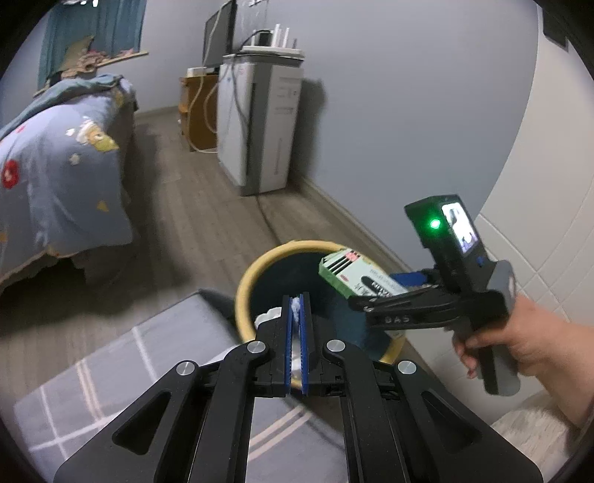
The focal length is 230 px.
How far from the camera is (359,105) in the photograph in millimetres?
629

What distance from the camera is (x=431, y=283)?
0.765 ft

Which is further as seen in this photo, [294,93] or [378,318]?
[294,93]

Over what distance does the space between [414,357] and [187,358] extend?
569mm

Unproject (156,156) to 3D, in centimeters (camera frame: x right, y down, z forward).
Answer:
(-90.4, -56.8, 118.7)

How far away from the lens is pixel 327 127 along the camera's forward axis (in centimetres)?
78.7

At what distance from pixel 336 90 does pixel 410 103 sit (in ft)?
1.014

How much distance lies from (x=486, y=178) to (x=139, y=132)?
2.414m

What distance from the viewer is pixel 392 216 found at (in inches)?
26.84

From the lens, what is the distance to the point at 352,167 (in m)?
0.757

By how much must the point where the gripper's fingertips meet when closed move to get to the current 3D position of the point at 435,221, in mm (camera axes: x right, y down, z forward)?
(106, -53, 21)

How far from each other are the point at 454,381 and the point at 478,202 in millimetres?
472

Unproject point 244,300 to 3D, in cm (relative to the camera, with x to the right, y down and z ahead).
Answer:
(-7.4, 7.6, 30.3)

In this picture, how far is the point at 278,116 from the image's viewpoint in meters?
0.783

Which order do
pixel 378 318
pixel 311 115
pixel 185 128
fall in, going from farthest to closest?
pixel 185 128 → pixel 311 115 → pixel 378 318

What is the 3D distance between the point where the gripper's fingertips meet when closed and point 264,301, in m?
0.270

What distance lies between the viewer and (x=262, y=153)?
866 millimetres

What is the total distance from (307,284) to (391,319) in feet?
0.953

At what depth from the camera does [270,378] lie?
6.7 cm

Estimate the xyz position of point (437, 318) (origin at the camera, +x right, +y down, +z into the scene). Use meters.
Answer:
(0.107, 0.056, 0.145)

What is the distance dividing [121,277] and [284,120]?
2.694 feet

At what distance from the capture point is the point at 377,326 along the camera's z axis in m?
0.180

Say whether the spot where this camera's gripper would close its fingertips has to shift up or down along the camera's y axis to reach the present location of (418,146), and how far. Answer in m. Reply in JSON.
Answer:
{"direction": "up", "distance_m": 0.307}

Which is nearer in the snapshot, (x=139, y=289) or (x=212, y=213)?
(x=139, y=289)

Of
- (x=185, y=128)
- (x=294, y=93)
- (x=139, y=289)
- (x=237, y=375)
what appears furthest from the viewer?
(x=185, y=128)

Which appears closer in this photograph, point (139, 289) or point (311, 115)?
point (139, 289)

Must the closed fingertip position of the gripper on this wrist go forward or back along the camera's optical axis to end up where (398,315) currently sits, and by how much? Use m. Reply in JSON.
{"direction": "forward", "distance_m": 0.039}
